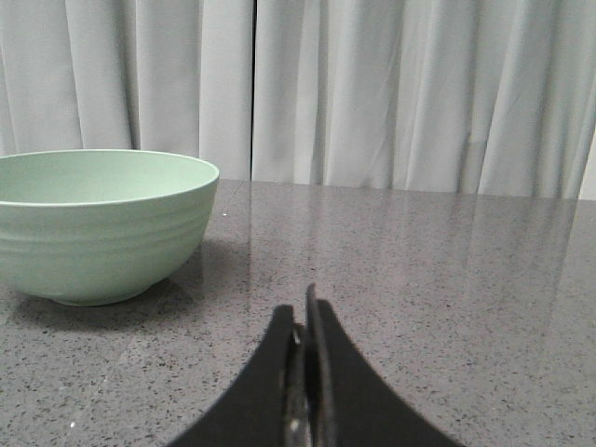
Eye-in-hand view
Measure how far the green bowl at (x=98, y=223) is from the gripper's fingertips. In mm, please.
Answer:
approx 208 millimeters
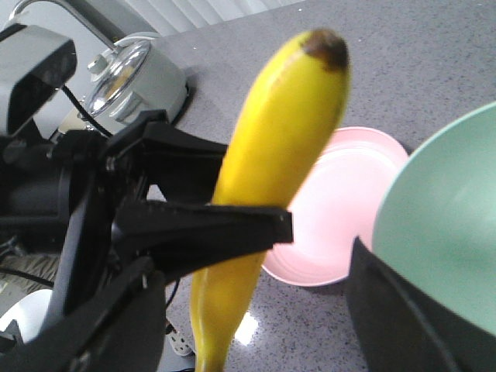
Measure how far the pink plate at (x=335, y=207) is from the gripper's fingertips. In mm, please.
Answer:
approx 330 millimeters
